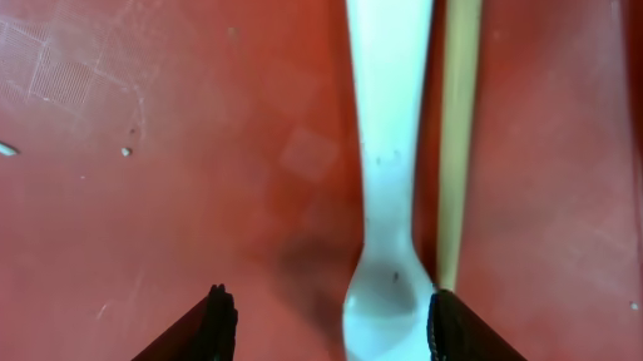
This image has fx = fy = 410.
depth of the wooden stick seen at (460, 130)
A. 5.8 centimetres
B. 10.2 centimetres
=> B
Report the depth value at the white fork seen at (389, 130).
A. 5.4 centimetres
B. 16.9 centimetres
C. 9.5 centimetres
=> C
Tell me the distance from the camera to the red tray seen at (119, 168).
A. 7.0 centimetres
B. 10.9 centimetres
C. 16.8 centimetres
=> B
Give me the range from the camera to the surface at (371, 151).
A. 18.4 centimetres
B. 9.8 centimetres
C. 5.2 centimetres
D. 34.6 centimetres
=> B
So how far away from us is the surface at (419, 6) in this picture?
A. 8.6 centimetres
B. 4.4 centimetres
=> A
